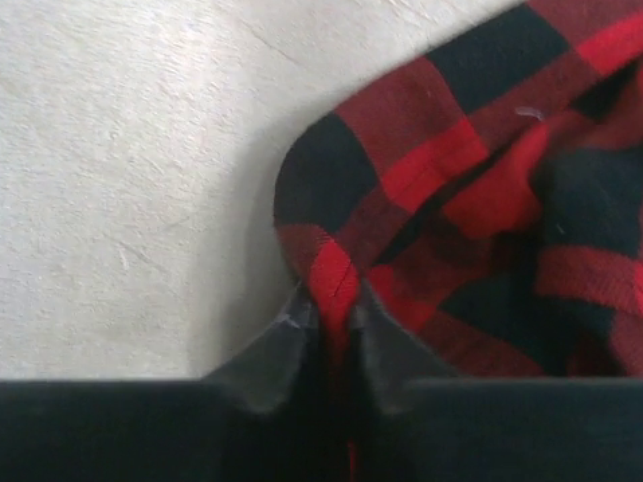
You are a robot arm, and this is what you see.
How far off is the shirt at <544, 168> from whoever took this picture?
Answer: It's 13.8 cm away.
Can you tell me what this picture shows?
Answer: A dark, blurry gripper at the bottom edge appears to be pinching a red and black checked piece of fabric that lies on a pale, lightly scuffed surface.
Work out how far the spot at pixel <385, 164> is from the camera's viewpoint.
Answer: I'd say 14.9 cm.
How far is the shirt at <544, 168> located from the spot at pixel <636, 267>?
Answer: I get 3.8 cm.
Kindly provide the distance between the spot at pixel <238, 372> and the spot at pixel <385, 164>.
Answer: That's roughly 8.5 cm.
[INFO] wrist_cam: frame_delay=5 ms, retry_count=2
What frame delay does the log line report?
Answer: 5 ms
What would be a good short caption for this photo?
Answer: Gripper pinching red and black checked fabric
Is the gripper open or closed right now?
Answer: Closed, or nearly so
